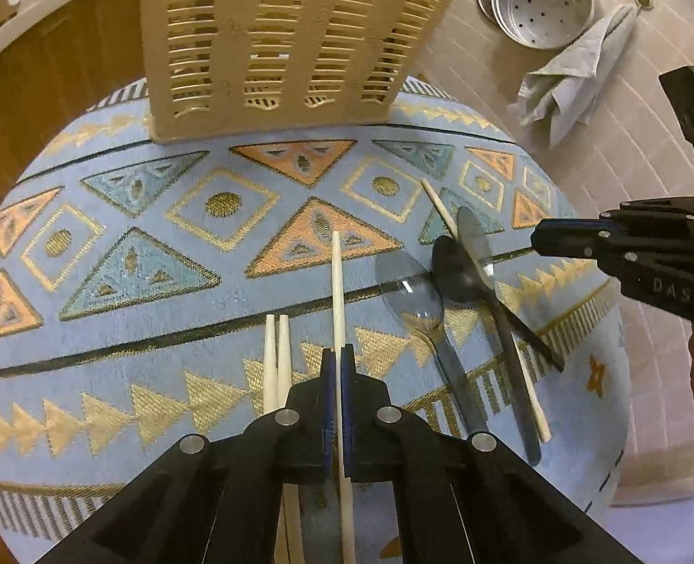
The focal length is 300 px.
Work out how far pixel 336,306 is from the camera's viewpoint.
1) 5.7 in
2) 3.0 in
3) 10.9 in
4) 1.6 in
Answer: 1) 5.7 in
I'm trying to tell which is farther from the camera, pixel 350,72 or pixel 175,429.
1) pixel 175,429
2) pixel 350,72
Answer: 2) pixel 350,72
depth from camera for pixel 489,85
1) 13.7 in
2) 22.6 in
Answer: 2) 22.6 in
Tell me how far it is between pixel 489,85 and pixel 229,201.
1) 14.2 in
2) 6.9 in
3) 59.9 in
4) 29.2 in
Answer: 4) 29.2 in
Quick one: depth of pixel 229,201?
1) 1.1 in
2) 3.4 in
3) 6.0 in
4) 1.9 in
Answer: 3) 6.0 in
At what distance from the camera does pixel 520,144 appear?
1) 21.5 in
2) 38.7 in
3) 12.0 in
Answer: 1) 21.5 in
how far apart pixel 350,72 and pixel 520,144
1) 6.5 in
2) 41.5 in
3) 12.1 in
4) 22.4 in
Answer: 4) 22.4 in
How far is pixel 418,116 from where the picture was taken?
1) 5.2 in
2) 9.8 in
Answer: 2) 9.8 in
